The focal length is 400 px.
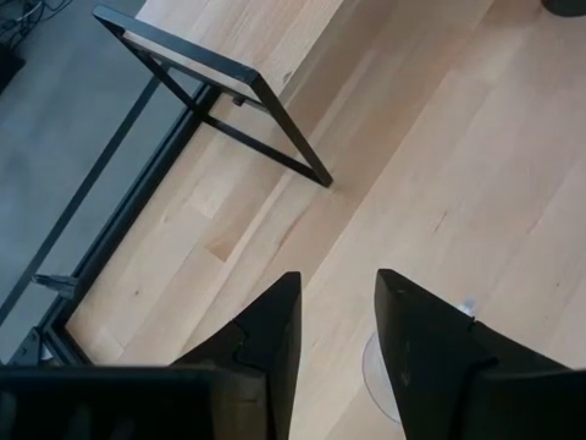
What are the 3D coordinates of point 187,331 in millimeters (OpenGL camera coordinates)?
(-115, -122, -428)

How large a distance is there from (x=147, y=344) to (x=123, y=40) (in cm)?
31.3

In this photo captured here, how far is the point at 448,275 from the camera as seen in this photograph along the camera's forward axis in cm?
34.7

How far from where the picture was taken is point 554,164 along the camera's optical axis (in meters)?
0.34

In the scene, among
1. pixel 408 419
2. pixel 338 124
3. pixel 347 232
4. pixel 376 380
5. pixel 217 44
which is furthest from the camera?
pixel 338 124

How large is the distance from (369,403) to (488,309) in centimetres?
13.0

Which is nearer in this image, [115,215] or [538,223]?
[538,223]

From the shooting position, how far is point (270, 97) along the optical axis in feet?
0.90

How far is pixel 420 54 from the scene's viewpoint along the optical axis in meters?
0.42

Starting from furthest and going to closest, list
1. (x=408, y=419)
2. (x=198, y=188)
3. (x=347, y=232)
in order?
1. (x=198, y=188)
2. (x=347, y=232)
3. (x=408, y=419)

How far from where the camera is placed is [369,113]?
1.389ft

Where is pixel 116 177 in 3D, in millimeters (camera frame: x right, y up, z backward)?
(-766, 183, -1715)

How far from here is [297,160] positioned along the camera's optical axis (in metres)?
0.44

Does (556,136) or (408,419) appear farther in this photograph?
(556,136)

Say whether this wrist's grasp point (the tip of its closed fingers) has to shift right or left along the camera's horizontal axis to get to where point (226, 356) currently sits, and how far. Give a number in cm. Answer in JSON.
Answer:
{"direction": "left", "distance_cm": 2.1}

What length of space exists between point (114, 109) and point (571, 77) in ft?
6.24

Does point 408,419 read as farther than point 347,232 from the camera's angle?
No

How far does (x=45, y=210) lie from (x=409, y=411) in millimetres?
2114

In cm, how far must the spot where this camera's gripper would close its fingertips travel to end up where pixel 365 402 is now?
27.6

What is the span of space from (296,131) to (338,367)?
0.21 m

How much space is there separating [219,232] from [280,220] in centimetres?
7.5

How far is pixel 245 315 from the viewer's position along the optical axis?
0.08m

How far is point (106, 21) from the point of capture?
34.4 centimetres

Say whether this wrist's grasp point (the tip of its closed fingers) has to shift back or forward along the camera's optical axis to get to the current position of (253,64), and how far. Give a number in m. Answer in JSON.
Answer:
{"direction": "forward", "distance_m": 0.190}

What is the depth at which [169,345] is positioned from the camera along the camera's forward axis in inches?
17.00

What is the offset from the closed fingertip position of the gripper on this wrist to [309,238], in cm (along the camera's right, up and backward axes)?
(0.7, 0.1, -29.8)

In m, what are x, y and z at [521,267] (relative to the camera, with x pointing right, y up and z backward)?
(0.192, -0.039, -0.328)
